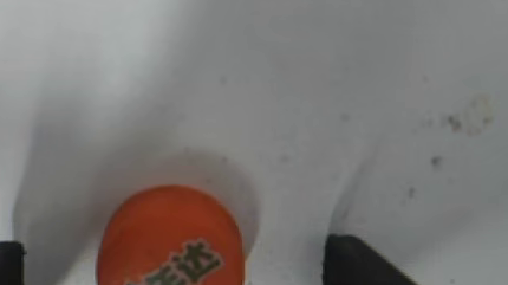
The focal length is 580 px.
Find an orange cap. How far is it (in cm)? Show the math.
Location: (171, 252)
Edge pixels: (98, 263), (243, 263)
Size in pixels = 243 - 98 = 145 px
True size ≈ 2.7 cm
Depth = focal length * true size / size in pixels = 580 * 2.7 / 145 = 10.8 cm
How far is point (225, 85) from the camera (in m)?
0.109
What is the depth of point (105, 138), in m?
0.114
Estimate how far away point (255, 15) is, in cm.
10.4
